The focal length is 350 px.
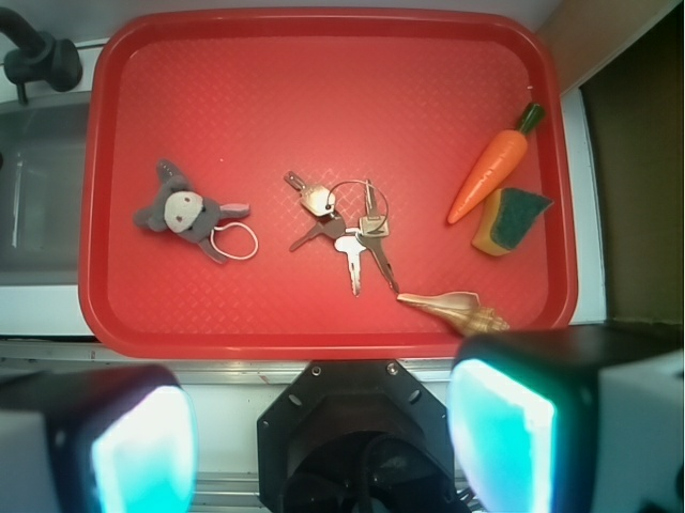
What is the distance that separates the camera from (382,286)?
288 mm

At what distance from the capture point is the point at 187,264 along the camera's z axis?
0.934 feet

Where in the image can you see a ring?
(348,223)

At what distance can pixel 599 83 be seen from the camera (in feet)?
0.962

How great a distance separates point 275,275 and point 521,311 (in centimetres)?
20.7

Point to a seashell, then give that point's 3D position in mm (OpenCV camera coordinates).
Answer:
(456, 309), at (105, 38, 280)

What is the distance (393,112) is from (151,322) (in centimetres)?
26.7

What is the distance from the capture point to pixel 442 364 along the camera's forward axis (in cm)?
28.2

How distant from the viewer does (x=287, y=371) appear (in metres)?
0.280

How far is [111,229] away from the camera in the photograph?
0.938ft

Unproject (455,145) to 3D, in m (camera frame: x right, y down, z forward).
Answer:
(0.112, -0.100, 0.300)

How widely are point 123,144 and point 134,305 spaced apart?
0.137m

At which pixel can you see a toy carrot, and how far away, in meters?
[489, 172], 0.285 meters

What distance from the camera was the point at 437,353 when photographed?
0.905 feet

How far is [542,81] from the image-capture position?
303mm

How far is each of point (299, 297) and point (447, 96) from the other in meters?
0.217

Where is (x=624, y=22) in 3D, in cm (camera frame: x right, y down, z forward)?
(22.2, -17.8, 22.6)

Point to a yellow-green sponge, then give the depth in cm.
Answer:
(507, 219), 28.1 cm
